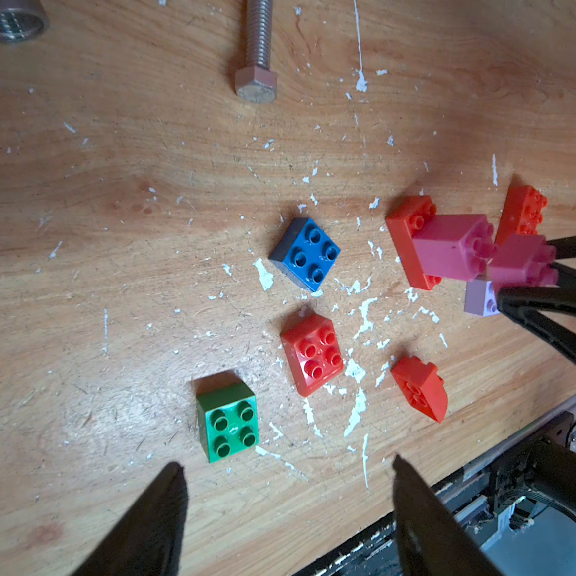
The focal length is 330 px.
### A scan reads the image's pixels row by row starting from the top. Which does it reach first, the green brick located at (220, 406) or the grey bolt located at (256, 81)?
The grey bolt

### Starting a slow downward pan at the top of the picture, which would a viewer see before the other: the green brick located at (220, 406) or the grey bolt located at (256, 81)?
The grey bolt

